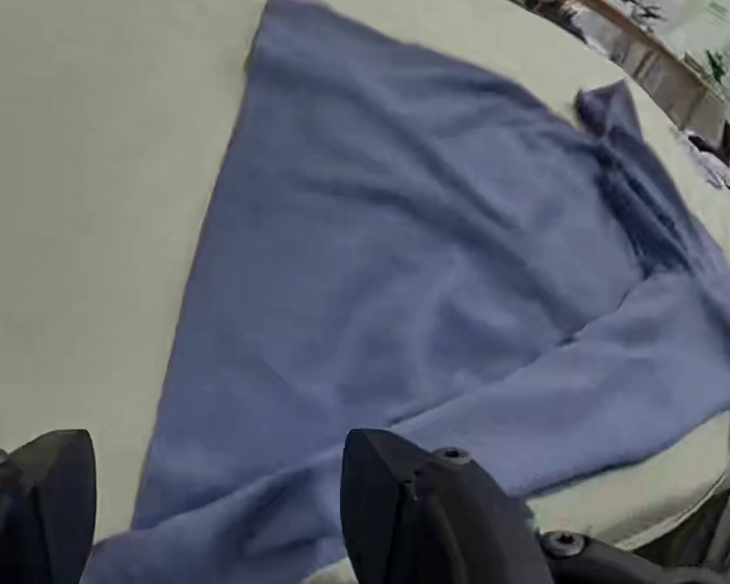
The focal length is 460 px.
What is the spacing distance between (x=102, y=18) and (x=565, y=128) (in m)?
0.467

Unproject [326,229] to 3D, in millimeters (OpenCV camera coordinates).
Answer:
(-18, -30, 223)

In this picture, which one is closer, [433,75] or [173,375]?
[173,375]

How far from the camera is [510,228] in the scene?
0.297 metres

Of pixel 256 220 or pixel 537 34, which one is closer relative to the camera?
pixel 256 220

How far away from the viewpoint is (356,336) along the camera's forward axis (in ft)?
0.661

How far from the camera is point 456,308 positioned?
23.5cm

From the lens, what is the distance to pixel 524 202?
33.1 cm

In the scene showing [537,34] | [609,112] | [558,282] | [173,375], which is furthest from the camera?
[537,34]

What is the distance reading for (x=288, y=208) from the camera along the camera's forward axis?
8.64 inches

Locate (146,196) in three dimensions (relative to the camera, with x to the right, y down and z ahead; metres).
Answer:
(-0.098, -0.043, 0.188)

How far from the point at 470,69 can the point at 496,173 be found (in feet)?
0.555

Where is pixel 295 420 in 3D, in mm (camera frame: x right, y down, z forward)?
(-24, 49, 171)

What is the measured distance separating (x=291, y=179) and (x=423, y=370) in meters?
0.115

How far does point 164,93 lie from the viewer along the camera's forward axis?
23.0 cm

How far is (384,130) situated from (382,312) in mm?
144

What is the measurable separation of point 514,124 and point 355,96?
0.190 metres

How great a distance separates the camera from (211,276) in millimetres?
183

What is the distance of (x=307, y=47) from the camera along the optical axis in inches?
12.94

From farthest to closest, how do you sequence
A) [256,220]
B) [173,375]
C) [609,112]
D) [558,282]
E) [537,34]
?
[537,34]
[609,112]
[558,282]
[256,220]
[173,375]

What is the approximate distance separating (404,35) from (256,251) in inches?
15.30

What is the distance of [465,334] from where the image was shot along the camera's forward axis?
230 mm

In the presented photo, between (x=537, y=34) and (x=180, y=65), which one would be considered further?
(x=537, y=34)
